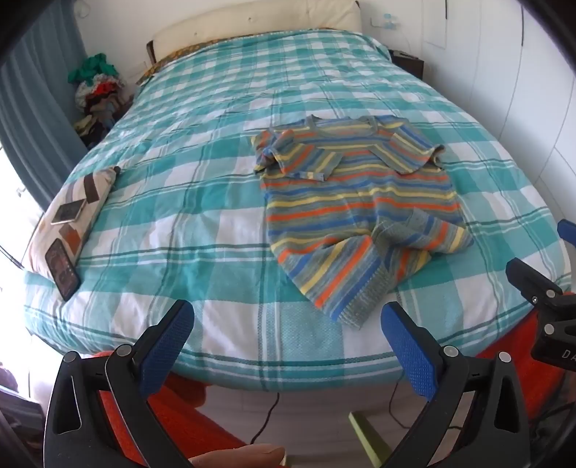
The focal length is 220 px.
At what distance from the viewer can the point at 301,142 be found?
475 millimetres

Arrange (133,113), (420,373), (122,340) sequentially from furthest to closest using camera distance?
(133,113) > (122,340) > (420,373)

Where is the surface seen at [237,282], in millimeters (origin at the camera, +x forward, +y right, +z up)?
(303, -70, -68)

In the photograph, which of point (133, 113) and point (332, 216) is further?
point (133, 113)

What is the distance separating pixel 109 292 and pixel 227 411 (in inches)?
22.24

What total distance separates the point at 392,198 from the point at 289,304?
23.4 centimetres

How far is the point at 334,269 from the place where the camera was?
0.262 m

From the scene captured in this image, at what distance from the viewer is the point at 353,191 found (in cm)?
36.5

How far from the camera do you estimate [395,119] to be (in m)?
0.466

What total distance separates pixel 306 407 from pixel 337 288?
1.852ft

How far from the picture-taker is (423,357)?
6.4 cm

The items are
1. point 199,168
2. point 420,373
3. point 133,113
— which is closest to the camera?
point 420,373

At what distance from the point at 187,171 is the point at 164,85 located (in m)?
1.234

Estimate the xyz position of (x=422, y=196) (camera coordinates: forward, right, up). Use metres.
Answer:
(0.344, 0.237, 0.068)

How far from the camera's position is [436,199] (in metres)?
0.336

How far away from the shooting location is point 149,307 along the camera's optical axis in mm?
276

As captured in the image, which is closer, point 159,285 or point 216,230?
point 159,285

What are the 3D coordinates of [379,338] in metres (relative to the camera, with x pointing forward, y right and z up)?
(0.228, 0.107, -0.122)

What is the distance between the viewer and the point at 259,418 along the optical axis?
1.763 feet

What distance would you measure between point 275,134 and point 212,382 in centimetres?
51.2

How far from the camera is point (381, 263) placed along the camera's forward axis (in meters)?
0.244

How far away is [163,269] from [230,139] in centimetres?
36.1

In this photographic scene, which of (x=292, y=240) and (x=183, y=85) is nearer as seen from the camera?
(x=292, y=240)
